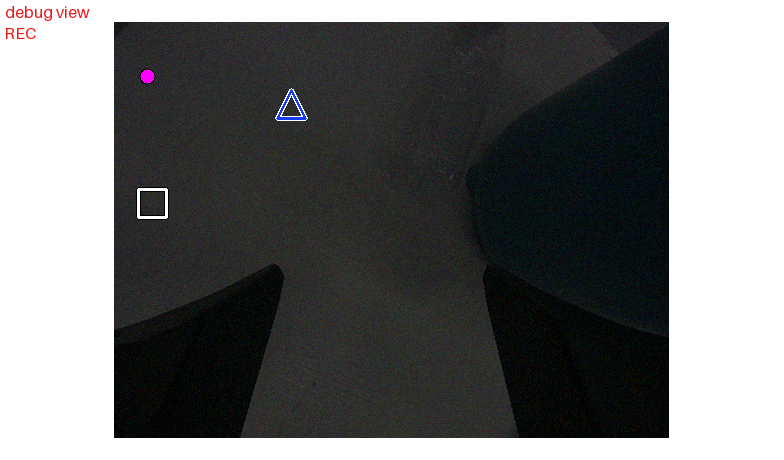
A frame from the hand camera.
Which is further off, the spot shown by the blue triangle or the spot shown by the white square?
spot shown by the blue triangle
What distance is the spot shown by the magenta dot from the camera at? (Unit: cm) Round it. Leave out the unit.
25
